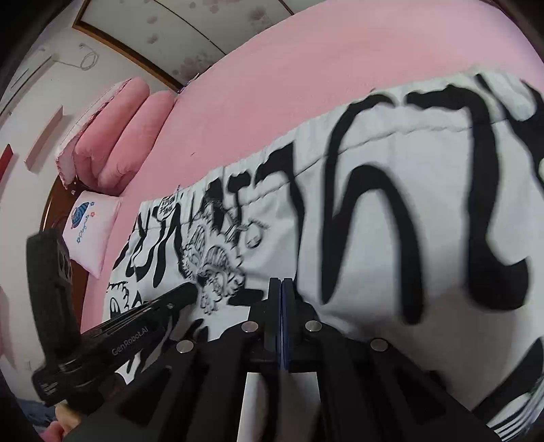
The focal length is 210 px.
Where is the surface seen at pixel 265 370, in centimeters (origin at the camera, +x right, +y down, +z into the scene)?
(-0.4, 5.6, 7.1)

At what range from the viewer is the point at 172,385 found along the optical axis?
0.165 ft

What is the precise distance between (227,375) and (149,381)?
0.031 meters

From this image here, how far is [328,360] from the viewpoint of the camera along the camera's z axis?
0.063 metres

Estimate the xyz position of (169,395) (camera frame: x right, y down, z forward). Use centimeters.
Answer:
(-3.5, 5.3, 4.5)

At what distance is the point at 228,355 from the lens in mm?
67

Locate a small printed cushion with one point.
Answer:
(92, 228)

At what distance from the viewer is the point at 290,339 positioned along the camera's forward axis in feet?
0.259

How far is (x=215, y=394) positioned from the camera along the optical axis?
48 mm

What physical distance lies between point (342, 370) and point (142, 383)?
7.2 cm

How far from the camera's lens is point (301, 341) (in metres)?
0.079

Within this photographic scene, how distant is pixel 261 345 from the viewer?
0.255 ft

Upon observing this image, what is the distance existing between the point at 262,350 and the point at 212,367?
0.075ft

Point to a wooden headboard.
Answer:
(56, 204)

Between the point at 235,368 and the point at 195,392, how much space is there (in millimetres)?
19

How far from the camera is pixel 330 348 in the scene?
6.9 centimetres
